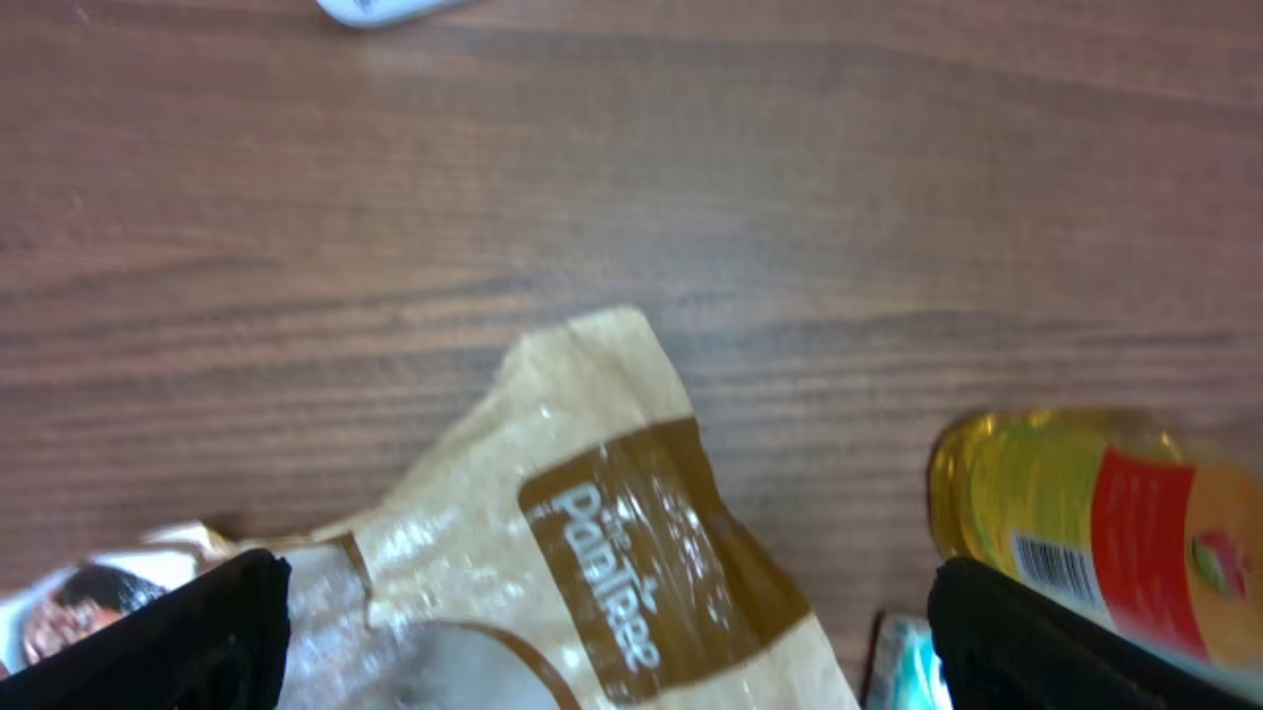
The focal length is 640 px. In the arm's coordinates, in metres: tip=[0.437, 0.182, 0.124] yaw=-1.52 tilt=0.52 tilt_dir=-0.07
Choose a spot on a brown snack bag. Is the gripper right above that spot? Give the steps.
Brown snack bag: pixel (555, 541)
Spot straight below the gripper: (606, 503)
Error right in the picture ≈ -0.014 m
Error up in the picture ≈ -0.010 m
Picture right, in the arm's axes = (cos(yaw), sin(yaw)) = (cos(-1.52), sin(-1.52)) = (0.051, -0.999)
Picture up, in the arm's axes = (-sin(yaw), cos(yaw)) = (0.999, 0.051)
Move = error right × picture right + error up × picture up = -0.014 × (0.051, -0.999) + (-0.010) × (0.999, 0.051) = (-0.011, 0.013) m
Target = tip + move = (0.437, 0.182) + (-0.011, 0.013) = (0.426, 0.195) m
Distance to move = √((-0.011)² + 0.013²) = 0.017 m
Lined up (within 0.02 m)? 0.017 < 0.02, so yes
